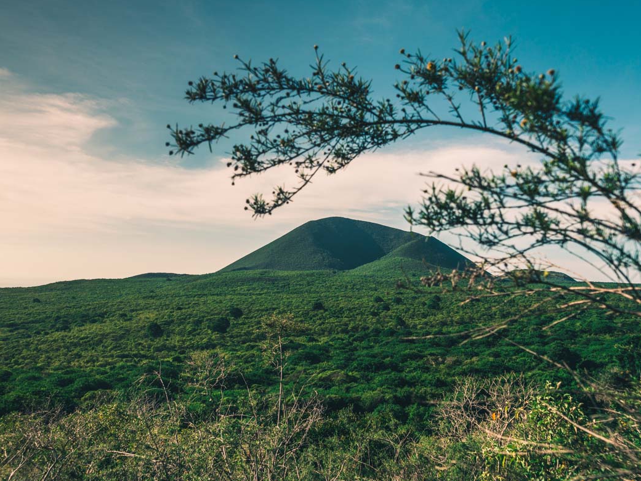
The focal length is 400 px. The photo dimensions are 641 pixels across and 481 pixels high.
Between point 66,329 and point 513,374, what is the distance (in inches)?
2018

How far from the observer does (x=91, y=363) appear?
36.2 metres

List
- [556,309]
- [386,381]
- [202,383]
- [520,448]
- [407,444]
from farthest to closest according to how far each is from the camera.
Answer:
[386,381], [407,444], [202,383], [520,448], [556,309]

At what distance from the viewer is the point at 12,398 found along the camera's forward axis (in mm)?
25264

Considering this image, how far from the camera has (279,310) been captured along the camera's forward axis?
57877 millimetres

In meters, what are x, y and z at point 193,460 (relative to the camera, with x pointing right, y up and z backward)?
(-2.88, -4.96, -9.00)

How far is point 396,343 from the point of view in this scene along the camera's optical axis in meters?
43.0

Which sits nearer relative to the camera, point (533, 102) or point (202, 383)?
point (533, 102)

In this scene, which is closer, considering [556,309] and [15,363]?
[556,309]

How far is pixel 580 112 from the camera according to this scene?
3.00 metres

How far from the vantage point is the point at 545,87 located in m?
2.80

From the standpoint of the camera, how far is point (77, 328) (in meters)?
49.9

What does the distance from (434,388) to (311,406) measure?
12242 millimetres

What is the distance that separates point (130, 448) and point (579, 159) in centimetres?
1310

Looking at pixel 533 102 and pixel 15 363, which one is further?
pixel 15 363

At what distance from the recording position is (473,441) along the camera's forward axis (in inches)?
481

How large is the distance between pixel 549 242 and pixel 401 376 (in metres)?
31.3

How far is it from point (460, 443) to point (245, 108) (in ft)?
41.0

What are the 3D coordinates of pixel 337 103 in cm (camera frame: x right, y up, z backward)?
(17, 146, -425)

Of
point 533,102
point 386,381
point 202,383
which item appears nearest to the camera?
point 533,102

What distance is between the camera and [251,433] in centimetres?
858

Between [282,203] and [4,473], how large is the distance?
11.2m

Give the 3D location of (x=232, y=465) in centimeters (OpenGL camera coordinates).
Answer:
(-204, -516, -923)
